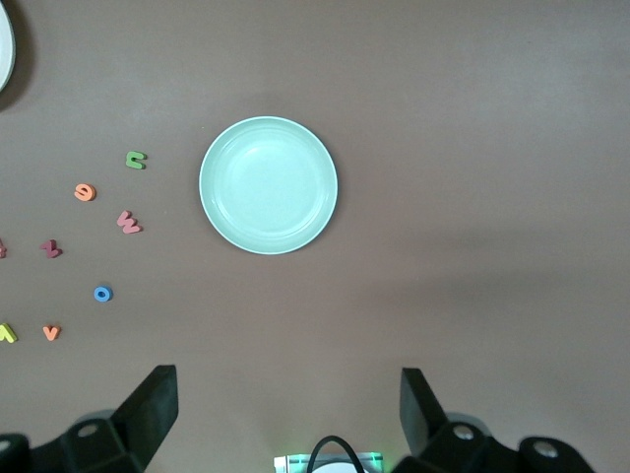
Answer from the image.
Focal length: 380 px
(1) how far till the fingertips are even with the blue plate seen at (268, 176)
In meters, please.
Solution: 0.417 m.
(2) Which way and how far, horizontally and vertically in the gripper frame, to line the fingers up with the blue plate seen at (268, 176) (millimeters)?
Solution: Left 58 mm, up 103 mm.
